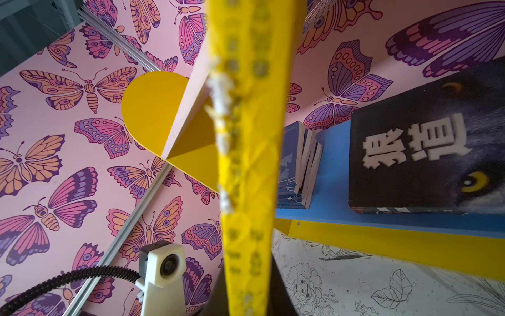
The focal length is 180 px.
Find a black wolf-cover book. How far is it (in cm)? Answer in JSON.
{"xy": [427, 159], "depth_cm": 18.7}
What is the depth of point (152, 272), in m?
0.18
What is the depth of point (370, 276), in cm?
31.9
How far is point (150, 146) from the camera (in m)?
0.38
